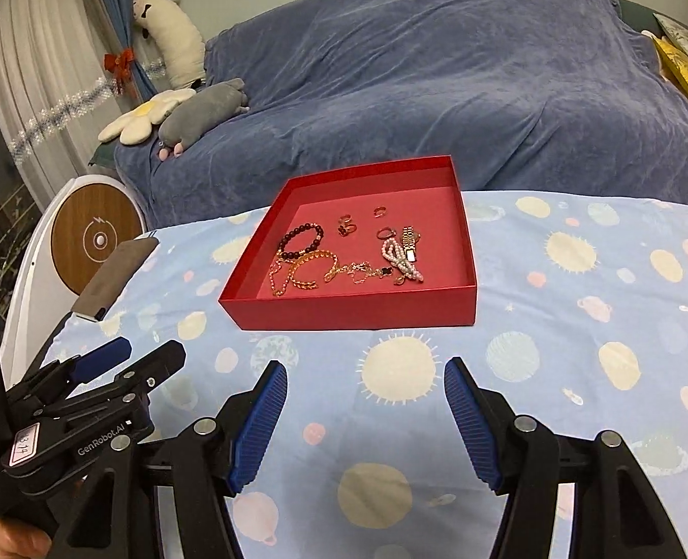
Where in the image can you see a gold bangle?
[308,270]

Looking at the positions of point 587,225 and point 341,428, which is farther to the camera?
point 587,225

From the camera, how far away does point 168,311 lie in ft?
1.25

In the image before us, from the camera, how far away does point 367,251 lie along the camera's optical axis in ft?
1.18

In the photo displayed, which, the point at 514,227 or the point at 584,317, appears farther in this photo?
the point at 514,227

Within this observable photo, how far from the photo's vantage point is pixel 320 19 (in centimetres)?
101.0

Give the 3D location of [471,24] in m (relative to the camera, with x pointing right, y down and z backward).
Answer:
(0.450, -0.944, -0.792)

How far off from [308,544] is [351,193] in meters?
0.42

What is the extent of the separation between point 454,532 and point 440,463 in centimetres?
5.3

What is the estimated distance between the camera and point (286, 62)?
1140 millimetres

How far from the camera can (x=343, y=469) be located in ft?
0.65

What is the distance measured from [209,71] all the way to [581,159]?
172.6 centimetres

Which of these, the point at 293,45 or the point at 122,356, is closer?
the point at 122,356

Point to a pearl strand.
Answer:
(402, 259)

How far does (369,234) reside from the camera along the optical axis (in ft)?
1.25

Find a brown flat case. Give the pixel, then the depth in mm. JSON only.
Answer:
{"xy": [115, 277], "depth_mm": 480}

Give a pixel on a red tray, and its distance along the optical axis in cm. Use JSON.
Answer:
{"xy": [358, 316], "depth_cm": 26.7}

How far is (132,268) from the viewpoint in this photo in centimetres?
49.3

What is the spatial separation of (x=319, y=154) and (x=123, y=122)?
3.305 feet

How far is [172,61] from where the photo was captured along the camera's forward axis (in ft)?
4.25

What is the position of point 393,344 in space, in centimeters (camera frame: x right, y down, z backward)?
(4.2, 5.6, -26.4)

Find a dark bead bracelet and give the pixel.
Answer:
[301, 240]
